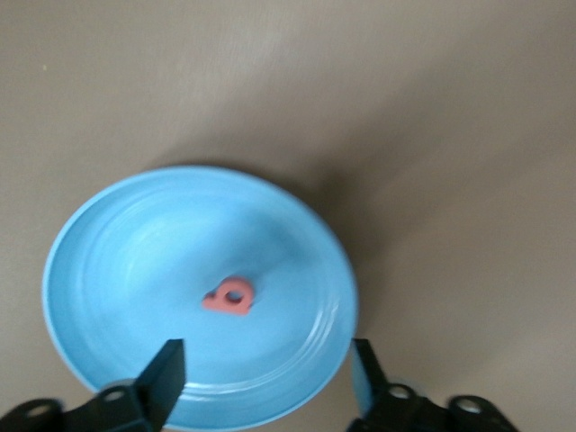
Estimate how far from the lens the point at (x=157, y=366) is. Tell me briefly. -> The depth of the point at (x=157, y=366) is 12.8 centimetres.
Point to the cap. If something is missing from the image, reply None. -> None
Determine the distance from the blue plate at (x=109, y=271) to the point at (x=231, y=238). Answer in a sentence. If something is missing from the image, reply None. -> The actual distance between the blue plate at (x=109, y=271) and the point at (x=231, y=238) is close to 8.5 centimetres.
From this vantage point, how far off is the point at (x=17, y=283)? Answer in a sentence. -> In camera coordinates, the point at (x=17, y=283) has a depth of 23.7 centimetres.
